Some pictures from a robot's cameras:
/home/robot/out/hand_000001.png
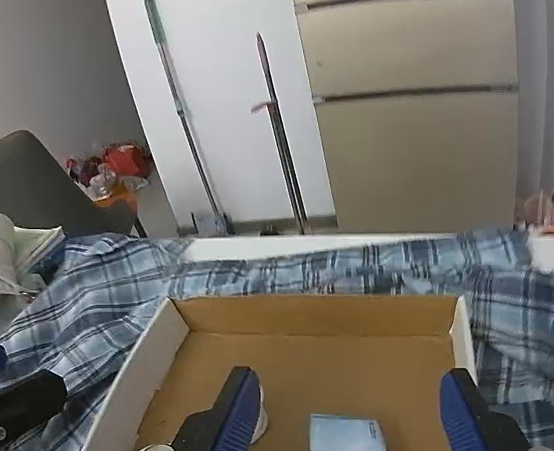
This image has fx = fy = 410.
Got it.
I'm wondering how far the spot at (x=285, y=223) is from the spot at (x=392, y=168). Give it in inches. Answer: about 34.3in
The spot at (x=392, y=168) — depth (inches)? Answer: about 41.7in
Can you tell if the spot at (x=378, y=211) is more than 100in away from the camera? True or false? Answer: false
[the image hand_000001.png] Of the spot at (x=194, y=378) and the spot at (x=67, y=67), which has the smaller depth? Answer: the spot at (x=194, y=378)
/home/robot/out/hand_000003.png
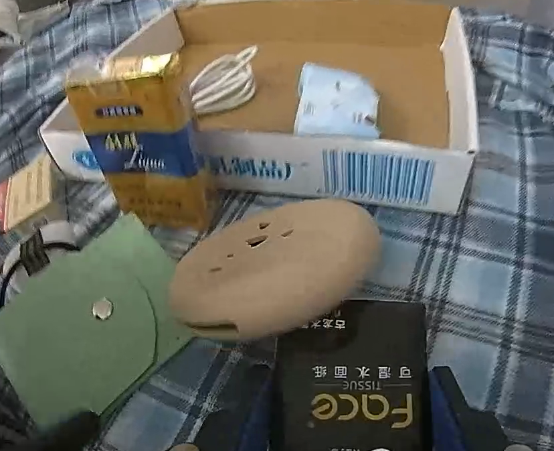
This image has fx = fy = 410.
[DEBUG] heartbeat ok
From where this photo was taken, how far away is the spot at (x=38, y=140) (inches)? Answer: about 11.7in
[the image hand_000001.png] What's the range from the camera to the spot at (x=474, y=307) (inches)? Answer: about 11.6in
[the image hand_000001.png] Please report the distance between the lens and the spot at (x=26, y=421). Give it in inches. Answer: about 4.8in
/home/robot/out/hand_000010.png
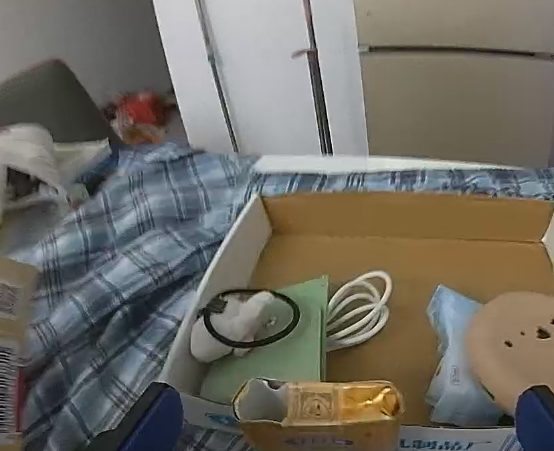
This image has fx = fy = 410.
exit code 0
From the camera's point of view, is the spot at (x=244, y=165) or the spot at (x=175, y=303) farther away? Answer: the spot at (x=244, y=165)
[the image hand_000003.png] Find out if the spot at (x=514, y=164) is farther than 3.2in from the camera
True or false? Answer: true
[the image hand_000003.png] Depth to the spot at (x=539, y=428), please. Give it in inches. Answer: about 4.5in
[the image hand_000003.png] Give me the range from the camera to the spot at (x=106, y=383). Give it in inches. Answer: about 5.8in
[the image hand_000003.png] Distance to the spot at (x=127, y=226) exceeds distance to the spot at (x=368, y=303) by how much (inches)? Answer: about 2.6in
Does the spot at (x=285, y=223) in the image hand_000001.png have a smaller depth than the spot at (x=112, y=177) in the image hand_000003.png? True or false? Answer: false
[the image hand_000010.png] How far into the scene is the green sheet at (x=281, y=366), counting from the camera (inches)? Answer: about 7.9in
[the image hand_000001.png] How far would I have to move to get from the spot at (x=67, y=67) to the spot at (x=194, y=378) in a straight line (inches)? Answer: about 122.8in
